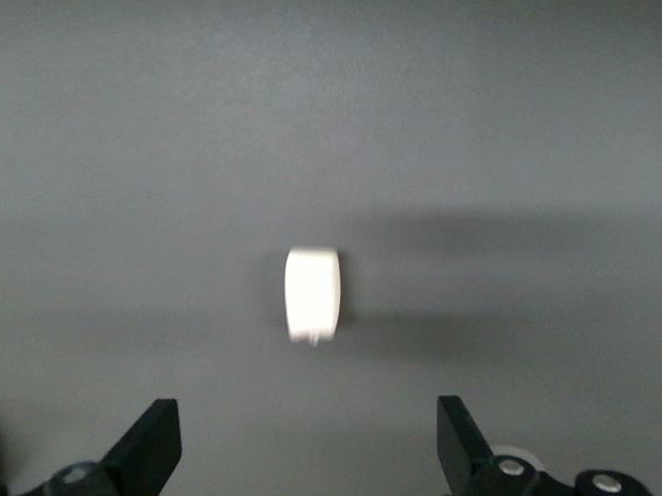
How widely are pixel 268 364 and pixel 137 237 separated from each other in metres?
0.144

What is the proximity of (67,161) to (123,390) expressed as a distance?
0.193m

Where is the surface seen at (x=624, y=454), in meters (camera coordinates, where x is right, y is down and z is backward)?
(0.240, 0.169, -0.350)

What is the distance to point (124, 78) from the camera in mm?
320

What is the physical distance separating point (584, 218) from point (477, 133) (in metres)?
0.099

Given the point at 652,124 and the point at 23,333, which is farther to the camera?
the point at 23,333

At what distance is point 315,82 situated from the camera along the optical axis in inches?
12.20

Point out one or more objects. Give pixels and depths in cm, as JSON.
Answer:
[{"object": "bun", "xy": [312, 294], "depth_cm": 30.8}]

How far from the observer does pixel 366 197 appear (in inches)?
12.77

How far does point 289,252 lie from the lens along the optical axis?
338 millimetres

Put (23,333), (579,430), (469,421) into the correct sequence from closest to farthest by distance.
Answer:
(469,421)
(579,430)
(23,333)

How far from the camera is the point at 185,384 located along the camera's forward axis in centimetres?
37.1

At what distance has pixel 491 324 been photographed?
337mm

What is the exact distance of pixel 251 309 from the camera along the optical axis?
1.152 feet

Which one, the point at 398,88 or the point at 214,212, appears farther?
the point at 214,212

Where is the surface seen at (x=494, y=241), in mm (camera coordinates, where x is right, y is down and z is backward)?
(120, -5, -323)

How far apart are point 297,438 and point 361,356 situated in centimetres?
9.5

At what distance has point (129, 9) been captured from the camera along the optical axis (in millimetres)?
310
